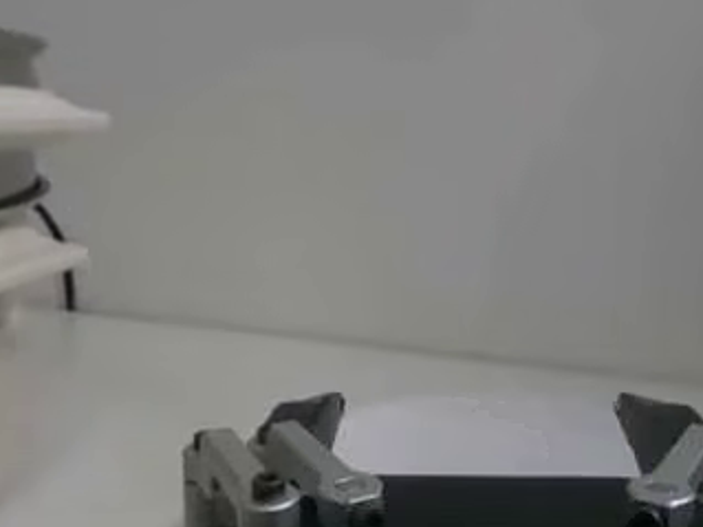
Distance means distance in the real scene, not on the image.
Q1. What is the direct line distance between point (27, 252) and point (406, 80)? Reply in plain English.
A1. ~331 millimeters

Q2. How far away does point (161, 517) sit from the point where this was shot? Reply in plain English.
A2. It's 362 millimeters away.

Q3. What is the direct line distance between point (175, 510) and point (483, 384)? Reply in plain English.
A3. Looks like 256 millimeters.

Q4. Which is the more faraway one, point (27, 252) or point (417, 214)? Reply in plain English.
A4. My answer is point (417, 214).

